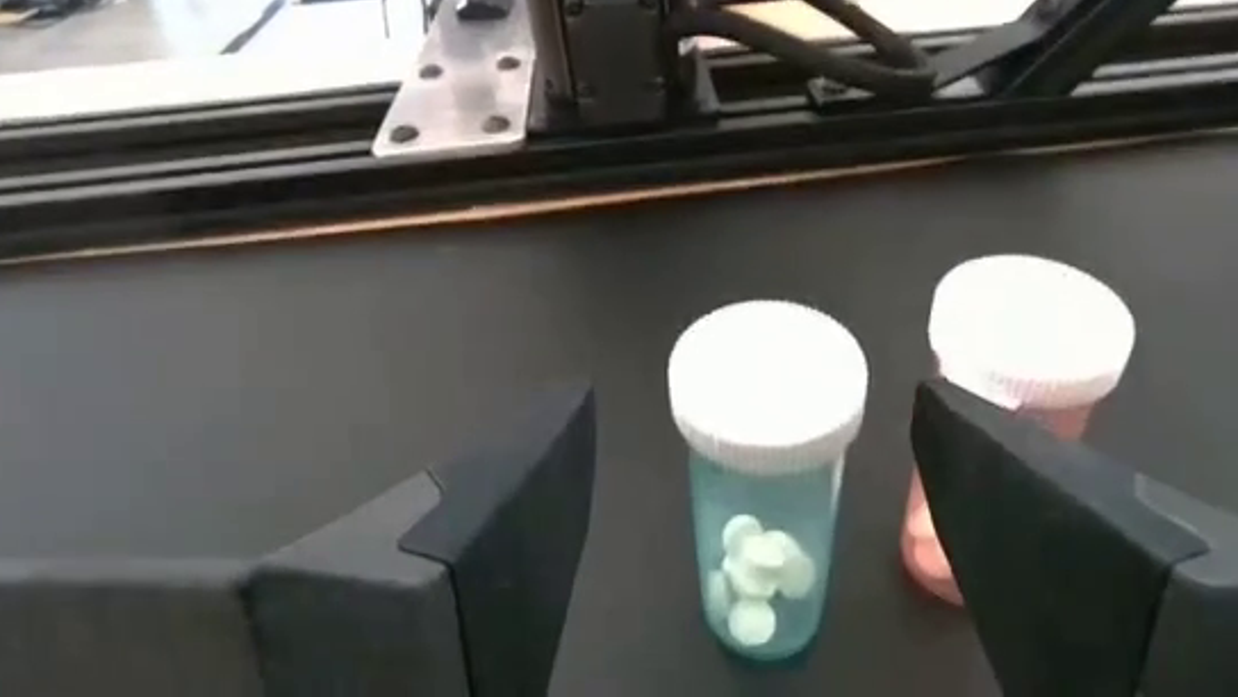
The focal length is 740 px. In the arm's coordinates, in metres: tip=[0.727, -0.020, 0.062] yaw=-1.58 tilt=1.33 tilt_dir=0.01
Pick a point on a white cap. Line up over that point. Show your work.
White cap: at (1032, 329)
Where the gripper would land: (750, 422)
Offset right in the picture ≈ 0.037 m
Offset up in the picture ≈ -0.003 m
Picture right, in the arm's axes = (cos(yaw), sin(yaw)) = (cos(-1.58), sin(-1.58)) = (-0.009, -1.000)
Picture up, in the arm's axes = (-sin(yaw), cos(yaw)) = (1.000, -0.009)
Move = offset right × picture right + offset up × picture up = 0.037 × (-0.009, -1.000) + (-0.003) × (1.000, -0.009) = (-0.003, -0.037) m
New position = tip + move = (0.727, -0.020) + (-0.003, -0.037) = (0.724, -0.057) m
Length of the move = √((-0.003)² + (-0.037)²) = 0.037 m
Lined up to begin with (within 0.02 m)? 0.037 ≥ 0.02, so no
